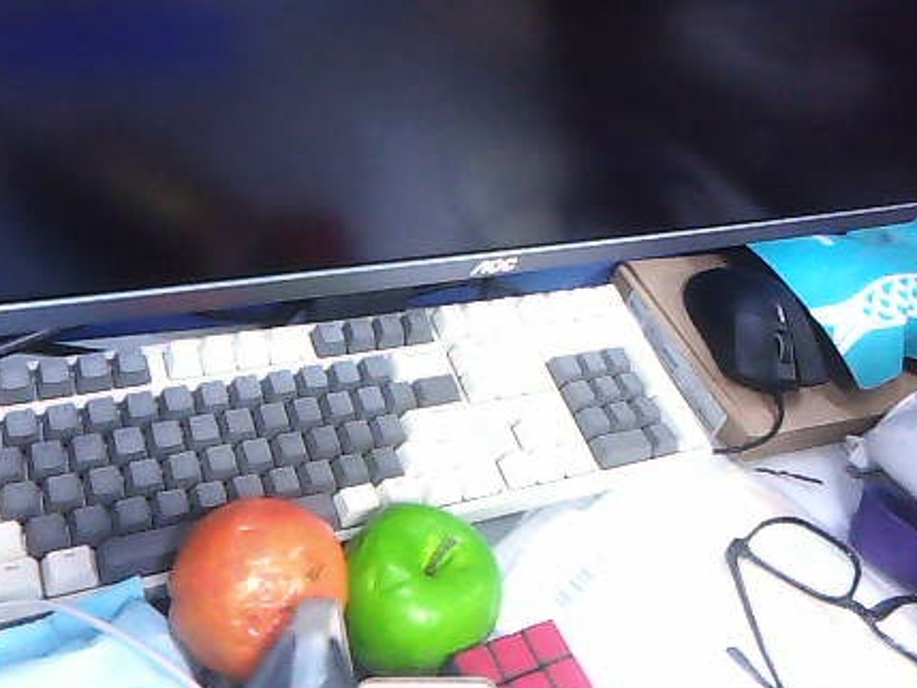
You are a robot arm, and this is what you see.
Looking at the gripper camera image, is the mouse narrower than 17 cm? Yes.
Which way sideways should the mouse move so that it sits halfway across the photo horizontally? Left.
